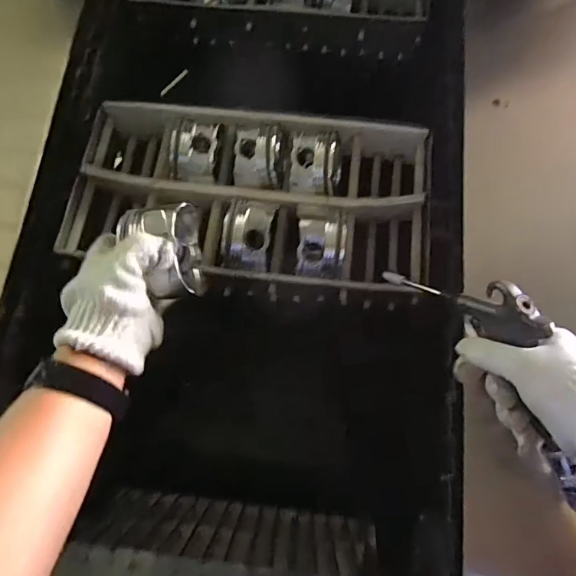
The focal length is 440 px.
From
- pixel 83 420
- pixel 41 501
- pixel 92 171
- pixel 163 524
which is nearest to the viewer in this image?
pixel 41 501

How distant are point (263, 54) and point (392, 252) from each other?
0.374m

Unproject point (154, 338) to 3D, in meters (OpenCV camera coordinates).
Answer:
(-0.115, 0.043, 0.379)

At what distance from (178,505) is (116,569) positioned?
18.5 centimetres

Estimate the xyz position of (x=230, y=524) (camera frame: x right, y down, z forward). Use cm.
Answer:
(-8.8, 36.3, 67.7)

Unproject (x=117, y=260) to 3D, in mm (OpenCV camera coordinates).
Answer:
(-131, -21, 339)

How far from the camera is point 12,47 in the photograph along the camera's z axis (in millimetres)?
624

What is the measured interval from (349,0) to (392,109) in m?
0.166

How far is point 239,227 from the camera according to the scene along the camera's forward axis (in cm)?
46.6

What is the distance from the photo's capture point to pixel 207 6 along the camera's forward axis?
61.9 centimetres

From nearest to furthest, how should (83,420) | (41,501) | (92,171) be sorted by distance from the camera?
(41,501), (83,420), (92,171)

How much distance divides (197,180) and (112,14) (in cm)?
37.5

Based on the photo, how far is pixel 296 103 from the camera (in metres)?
0.717

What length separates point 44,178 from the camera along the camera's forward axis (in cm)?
54.6

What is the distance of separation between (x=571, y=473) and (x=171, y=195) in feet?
1.575

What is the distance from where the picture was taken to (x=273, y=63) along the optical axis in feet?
2.229

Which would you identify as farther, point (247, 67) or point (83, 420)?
point (247, 67)

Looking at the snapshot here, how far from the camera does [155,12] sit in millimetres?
641

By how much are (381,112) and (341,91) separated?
0.071 meters

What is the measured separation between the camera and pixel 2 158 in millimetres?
658

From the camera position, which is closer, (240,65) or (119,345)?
(119,345)

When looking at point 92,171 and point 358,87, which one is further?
point 358,87

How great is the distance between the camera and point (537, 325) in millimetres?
321
